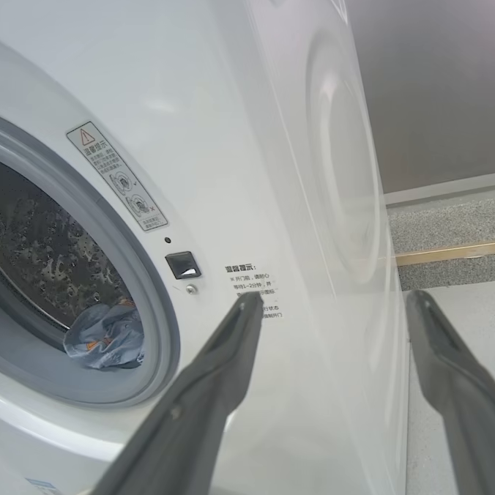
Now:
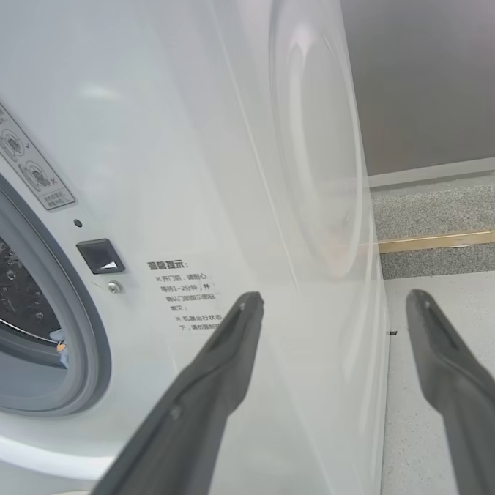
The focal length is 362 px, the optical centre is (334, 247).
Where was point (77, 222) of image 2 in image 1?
[167, 239]
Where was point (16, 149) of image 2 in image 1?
[125, 186]
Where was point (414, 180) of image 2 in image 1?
[427, 196]
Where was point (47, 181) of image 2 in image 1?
[147, 209]
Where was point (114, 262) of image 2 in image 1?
[193, 269]
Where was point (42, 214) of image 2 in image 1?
[140, 234]
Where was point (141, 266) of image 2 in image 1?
[217, 271]
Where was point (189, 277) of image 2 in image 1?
[256, 276]
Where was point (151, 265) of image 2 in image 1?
[227, 268]
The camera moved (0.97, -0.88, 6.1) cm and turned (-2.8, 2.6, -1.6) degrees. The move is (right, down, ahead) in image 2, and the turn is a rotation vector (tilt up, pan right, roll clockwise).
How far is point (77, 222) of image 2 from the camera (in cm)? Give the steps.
Match in image 1: (167, 239)
Lens distortion: small
With the camera's turn undone = (167, 239) rotated by (2.8, -2.6, 1.6) degrees = (147, 216)
Shift in x = 147 - 77 = 70 px
Pixels from centre = 147 - 334 = -187 px
Depth = (focal length * move right - pixels from centre * move ahead) / shift = (362 * 0.97 - (-187) * 6.1) / 70 = (351.14 - (-1140.7)) / 70 = 1491.84 / 70 = 21.3 cm
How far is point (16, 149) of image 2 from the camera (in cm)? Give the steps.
Match in image 1: (125, 186)
Lens distortion: too large to triangulate
Depth ≈ 18.7 cm
